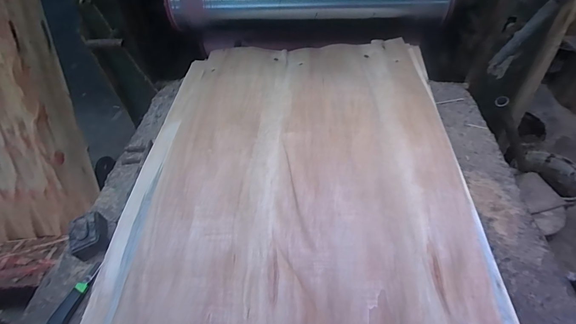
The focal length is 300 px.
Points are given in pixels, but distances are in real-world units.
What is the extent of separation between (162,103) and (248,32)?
53.9 cm

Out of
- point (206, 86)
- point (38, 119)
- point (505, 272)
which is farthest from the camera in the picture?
point (38, 119)

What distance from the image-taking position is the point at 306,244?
0.640 m

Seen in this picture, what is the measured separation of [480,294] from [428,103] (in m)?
0.550

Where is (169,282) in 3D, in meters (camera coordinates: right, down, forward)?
(-0.253, 0.258, 0.638)

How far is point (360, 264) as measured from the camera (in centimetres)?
61.2

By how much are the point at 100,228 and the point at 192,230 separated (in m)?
0.279

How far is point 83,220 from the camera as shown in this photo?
30.74 inches

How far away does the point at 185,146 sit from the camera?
85.9cm

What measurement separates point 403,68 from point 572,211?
1.477 meters

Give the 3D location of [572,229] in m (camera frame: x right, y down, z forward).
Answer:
(1.553, 0.368, 1.636)

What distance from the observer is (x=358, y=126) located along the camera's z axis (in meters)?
0.849

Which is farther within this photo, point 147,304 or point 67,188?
point 67,188

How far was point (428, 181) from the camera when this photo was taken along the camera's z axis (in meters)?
0.724

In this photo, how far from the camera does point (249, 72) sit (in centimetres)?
108.9

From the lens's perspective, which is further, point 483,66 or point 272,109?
point 483,66

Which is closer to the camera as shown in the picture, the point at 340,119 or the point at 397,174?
the point at 397,174

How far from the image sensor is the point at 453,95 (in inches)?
44.28

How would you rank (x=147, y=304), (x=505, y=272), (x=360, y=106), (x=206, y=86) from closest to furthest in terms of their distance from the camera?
(x=147, y=304)
(x=505, y=272)
(x=360, y=106)
(x=206, y=86)

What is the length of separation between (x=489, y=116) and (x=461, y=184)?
666 millimetres

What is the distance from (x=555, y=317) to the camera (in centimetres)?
62.6

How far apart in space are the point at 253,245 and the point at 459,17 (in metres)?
1.328

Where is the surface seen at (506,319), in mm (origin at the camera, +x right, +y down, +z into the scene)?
(406, 293, 557)
